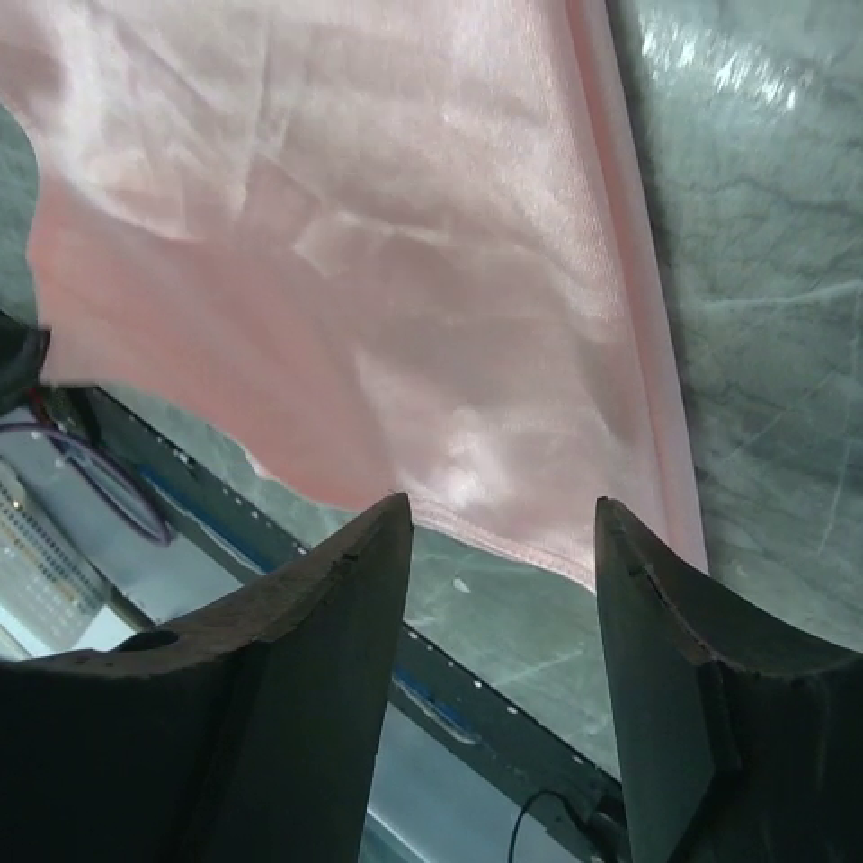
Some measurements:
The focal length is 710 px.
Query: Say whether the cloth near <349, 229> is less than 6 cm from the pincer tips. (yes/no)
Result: No
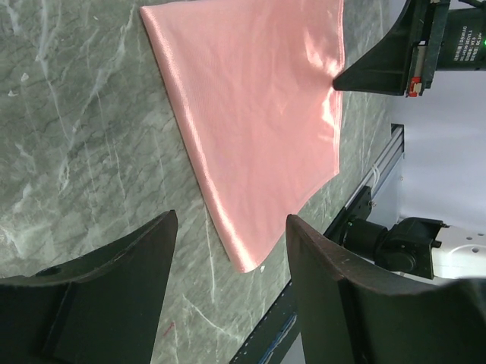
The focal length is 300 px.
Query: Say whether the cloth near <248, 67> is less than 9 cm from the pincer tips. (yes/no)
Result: No
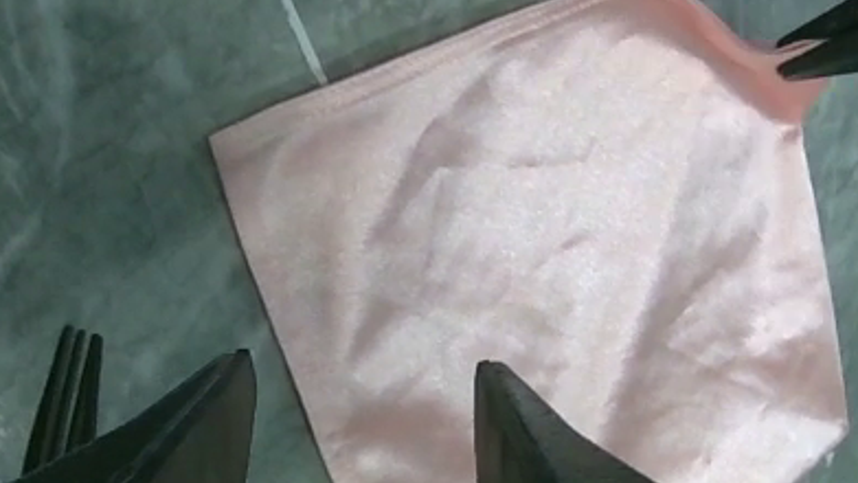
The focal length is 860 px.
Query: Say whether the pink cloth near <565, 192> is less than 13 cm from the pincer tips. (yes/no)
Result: No
